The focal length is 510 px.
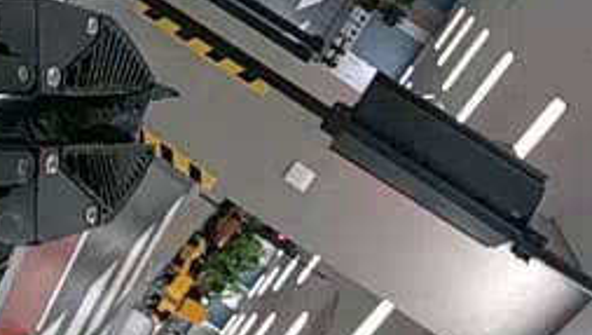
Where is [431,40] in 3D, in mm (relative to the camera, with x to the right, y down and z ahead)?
(3224, -3002, 11687)

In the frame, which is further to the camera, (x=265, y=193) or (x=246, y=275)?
(x=246, y=275)

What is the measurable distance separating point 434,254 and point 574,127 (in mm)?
1807

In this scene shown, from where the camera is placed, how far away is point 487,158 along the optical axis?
1.696 m

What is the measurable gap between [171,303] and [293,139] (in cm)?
772.6

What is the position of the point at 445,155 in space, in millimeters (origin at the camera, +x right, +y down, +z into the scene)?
(504, -41, 1690)

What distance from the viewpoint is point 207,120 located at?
2554 mm

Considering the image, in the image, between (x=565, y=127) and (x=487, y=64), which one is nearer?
(x=565, y=127)

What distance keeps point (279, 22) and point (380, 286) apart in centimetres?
148.0

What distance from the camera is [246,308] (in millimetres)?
11568

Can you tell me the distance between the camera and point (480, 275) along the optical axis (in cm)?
252.0

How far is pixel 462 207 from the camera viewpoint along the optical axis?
1650 millimetres

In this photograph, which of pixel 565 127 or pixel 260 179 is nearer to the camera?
pixel 260 179

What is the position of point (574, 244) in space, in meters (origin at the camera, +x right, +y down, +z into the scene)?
(1.561, 0.431, 2.824)

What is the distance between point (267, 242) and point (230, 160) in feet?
26.041

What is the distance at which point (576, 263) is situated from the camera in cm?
268.3

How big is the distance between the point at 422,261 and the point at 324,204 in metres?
0.564

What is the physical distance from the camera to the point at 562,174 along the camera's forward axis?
11.002 ft

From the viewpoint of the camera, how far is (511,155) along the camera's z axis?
5.661 ft

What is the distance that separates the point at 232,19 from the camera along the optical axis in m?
2.544

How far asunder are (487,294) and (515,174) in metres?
1.067

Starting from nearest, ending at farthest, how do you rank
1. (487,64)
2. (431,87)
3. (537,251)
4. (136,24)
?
(537,251) < (136,24) < (487,64) < (431,87)

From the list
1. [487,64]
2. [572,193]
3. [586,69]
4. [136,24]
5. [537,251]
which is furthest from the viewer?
[487,64]
